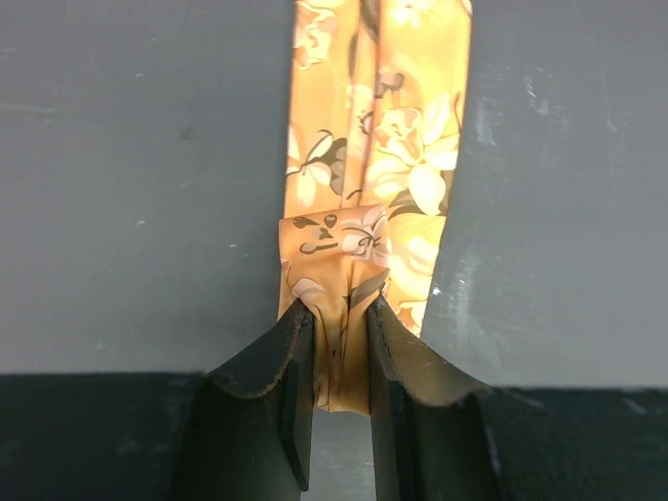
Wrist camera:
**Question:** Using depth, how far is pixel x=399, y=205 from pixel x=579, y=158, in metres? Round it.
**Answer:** Best guess: 0.07m.

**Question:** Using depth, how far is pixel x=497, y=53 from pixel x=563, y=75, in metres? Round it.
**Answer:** Best guess: 0.03m.

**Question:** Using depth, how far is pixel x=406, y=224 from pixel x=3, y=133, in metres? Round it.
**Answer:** Best guess: 0.16m.

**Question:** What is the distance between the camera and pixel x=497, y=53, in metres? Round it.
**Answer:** That's 0.15m.

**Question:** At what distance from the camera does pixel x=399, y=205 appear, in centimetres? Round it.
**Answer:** Looks like 15cm.

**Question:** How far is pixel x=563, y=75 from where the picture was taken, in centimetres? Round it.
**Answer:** 15cm or so.

